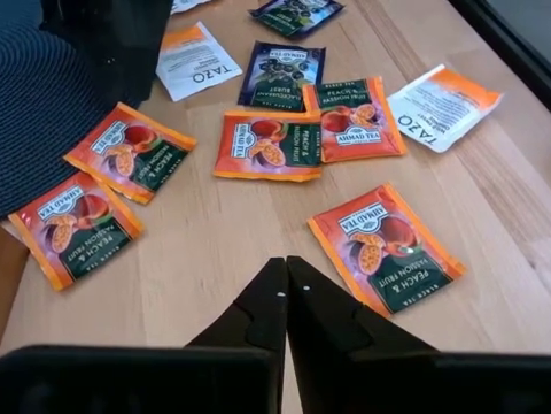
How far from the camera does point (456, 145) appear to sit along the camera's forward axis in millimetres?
286

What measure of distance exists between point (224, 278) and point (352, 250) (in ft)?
0.27

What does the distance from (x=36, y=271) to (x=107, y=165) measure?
89 mm

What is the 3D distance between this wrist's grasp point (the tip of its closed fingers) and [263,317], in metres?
0.04

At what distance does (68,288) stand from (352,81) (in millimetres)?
264

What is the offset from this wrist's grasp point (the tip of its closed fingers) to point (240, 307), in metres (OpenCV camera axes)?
(-0.008, -0.001, -0.038)

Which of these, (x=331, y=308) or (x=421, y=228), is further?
(x=421, y=228)

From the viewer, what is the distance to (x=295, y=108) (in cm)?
29.8

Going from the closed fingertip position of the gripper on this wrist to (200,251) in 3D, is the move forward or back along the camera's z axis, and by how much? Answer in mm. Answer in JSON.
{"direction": "forward", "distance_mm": 126}

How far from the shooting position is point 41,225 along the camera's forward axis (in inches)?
9.36

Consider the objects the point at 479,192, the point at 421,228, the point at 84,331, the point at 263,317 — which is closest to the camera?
the point at 263,317

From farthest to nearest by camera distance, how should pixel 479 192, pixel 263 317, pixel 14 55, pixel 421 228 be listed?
1. pixel 14 55
2. pixel 479 192
3. pixel 421 228
4. pixel 263 317

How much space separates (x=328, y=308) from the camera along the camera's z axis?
0.07m

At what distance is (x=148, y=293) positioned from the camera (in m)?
0.22

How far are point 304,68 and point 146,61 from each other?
13.3 centimetres

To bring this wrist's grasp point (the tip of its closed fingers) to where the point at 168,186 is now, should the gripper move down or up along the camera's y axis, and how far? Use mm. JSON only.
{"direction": "up", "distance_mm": 34}

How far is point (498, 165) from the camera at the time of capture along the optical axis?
0.28 meters

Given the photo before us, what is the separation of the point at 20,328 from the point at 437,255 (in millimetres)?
254

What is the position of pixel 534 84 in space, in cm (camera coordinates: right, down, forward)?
(21.2, -10.1, 32.4)

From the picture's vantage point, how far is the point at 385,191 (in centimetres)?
25.9

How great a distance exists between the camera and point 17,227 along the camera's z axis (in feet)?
0.78

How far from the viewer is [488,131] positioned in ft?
0.96

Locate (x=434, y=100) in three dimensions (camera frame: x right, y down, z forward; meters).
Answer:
(0.124, -0.083, 0.302)

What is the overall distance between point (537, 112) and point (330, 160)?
174 mm

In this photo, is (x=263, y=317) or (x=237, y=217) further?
(x=237, y=217)

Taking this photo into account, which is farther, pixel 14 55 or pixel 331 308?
pixel 14 55

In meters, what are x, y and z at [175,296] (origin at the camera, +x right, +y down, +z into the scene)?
(-0.061, 0.054, 0.219)
